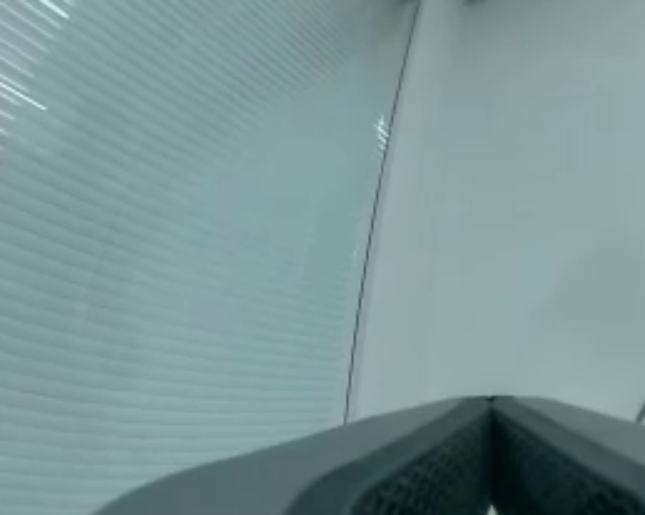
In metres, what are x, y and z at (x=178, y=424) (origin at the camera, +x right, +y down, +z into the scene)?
(-0.249, 0.271, 0.641)

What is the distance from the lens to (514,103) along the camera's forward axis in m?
1.004

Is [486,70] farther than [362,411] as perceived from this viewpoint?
Yes

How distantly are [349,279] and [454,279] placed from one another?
1.079ft

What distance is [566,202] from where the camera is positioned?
0.817 meters

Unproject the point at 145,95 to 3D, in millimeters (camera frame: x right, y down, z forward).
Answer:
(-309, -254, 622)

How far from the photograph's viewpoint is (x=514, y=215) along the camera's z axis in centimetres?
92.8

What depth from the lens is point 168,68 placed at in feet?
2.104

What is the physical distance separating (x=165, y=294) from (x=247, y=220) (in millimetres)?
200

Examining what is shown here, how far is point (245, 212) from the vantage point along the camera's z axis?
2.451ft

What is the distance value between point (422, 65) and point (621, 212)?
77.0 centimetres

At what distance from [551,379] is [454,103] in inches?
37.75

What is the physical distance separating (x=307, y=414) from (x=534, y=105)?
1043 mm

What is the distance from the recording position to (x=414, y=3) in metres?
1.095

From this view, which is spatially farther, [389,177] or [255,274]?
[389,177]

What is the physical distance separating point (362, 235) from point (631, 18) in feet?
3.558

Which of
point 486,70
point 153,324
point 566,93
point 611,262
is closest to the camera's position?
point 153,324

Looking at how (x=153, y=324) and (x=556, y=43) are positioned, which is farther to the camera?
(x=556, y=43)

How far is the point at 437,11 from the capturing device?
44.80 inches

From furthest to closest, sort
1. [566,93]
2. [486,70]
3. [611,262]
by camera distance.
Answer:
[486,70], [566,93], [611,262]

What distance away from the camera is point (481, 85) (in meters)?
1.116

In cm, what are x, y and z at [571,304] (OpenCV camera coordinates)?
(57.9, 13.2, 76.2)

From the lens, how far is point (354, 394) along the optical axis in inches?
34.59
